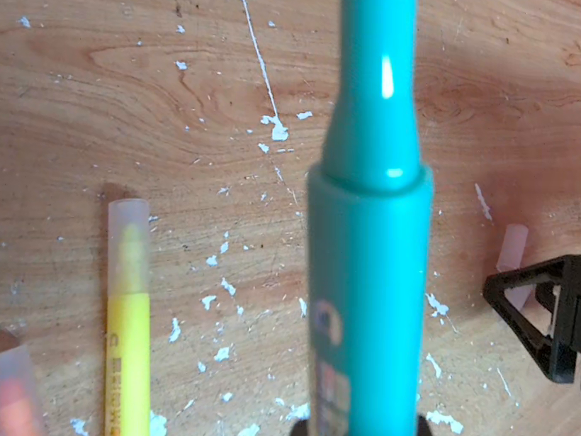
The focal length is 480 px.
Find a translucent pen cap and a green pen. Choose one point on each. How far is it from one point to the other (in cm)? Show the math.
Translucent pen cap: at (4, 375), depth ≈ 15.8 cm
Green pen: at (368, 177), depth ≈ 5.4 cm
Difference in the image plane ≈ 13.2 cm
Depth difference = 15.8 − 5.4 = 10.4 cm
Straight-line distance = √(difference in the image plane² + depth difference²) = √(13.2² + 10.4²) = 16.8 cm
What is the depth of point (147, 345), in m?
0.185
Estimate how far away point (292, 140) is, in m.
0.262
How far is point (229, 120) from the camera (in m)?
0.241
